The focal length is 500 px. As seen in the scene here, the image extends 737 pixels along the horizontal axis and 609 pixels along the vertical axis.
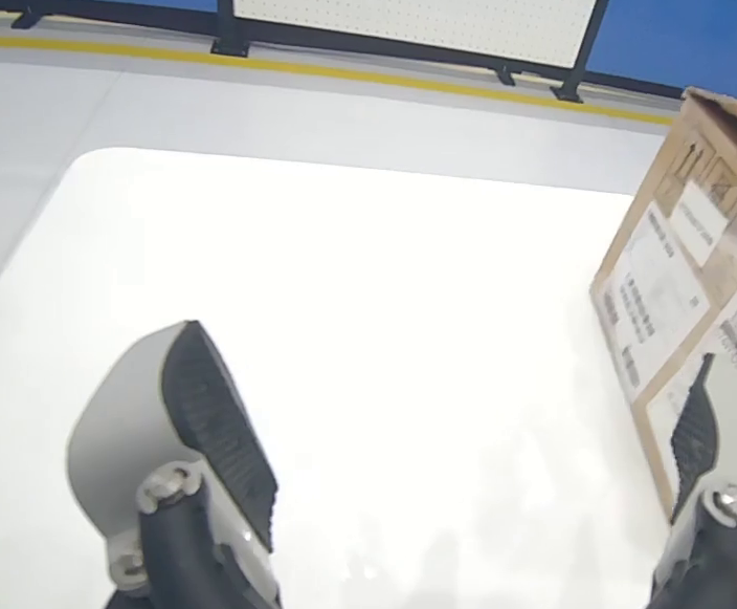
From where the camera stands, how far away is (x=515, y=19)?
2.169m

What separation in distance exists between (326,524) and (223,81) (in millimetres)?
2010

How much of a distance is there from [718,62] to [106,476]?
3.102 meters

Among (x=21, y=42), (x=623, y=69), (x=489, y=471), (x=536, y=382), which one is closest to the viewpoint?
(x=489, y=471)

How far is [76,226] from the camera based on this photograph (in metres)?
0.384

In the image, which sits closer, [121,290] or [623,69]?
[121,290]

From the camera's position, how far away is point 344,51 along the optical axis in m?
2.261

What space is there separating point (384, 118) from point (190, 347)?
1940 millimetres

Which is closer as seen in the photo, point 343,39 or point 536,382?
point 536,382

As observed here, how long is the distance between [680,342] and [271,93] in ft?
6.311

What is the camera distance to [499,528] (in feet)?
0.815

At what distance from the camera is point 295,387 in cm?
30.4

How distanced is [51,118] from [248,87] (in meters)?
0.641

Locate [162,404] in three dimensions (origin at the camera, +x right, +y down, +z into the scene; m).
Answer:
(-0.034, 0.017, 0.088)

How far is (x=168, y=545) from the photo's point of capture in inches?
2.90

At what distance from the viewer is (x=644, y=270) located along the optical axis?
30.8 centimetres

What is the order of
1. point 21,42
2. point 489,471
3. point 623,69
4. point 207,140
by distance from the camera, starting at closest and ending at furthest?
1. point 489,471
2. point 207,140
3. point 21,42
4. point 623,69

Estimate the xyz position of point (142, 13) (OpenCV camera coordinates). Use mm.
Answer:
(-872, -1126, 2119)

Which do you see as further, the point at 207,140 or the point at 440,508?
the point at 207,140

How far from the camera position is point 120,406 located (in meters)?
0.089

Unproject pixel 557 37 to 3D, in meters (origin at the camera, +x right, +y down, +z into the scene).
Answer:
(0.852, -1.227, 2.224)

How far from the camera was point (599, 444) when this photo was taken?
0.286 m

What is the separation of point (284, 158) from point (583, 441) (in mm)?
1484
